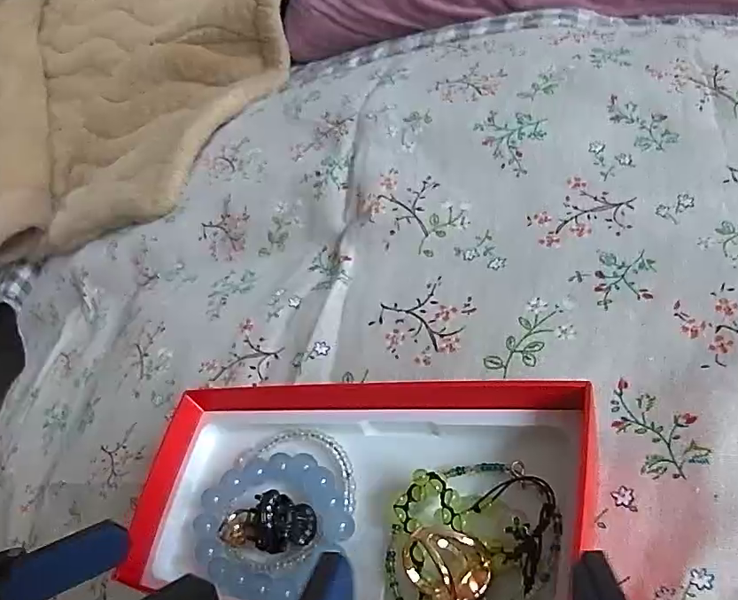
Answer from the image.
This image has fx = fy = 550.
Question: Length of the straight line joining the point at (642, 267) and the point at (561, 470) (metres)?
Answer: 0.131

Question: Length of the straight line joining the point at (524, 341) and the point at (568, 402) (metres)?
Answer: 0.079

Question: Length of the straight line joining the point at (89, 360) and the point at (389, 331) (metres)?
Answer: 0.323

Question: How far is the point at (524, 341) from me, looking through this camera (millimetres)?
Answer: 246

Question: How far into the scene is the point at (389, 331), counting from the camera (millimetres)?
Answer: 286

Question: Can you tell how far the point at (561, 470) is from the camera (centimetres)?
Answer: 16.0

